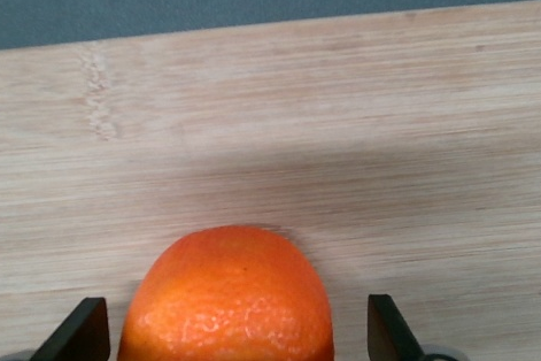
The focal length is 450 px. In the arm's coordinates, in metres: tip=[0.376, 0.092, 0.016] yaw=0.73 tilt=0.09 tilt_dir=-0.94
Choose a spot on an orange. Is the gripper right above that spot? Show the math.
Orange: at (228, 319)
Spot straight below the gripper: (239, 325)
Gap right in the image ≈ 0.000 m
Gap up in the image ≈ 0.025 m
Image right, in the arm's axes = (cos(yaw), sin(yaw)) = (cos(0.73), sin(0.73)) = (0.745, 0.667)
Image up, in the arm's axes = (-sin(yaw), cos(yaw)) = (-0.667, 0.745)
Move = gap right × image right + gap up × image up = 0.000 × (0.745, 0.667) + 0.025 × (-0.667, 0.745) = (-0.017, 0.019) m
Target = tip + move = (0.376, 0.092) + (-0.017, 0.019) = (0.359, 0.111) m
Distance to move = √((-0.017)² + 0.019²) = 0.025 m
Lined up (within 0.02 m)? 0.025 ≥ 0.02, so no
